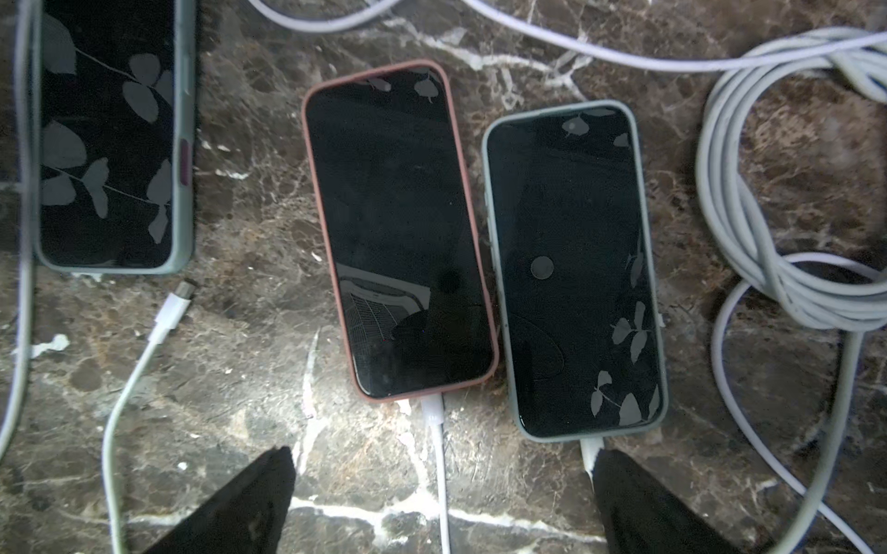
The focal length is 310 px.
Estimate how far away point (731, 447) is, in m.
0.160
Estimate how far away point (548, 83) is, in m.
0.160
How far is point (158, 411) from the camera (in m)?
0.163
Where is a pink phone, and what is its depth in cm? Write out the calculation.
Location: (399, 229)
Opposite edges: (326, 245), (474, 217)
Span in the image = sqrt((474 - 326)^2 + (245 - 217)^2) = 151 px
Physical span ≈ 7.4 cm
Distance from the camera = focal length * physical span / span in the image = 310 * 7.4 / 151 = 15.2 cm
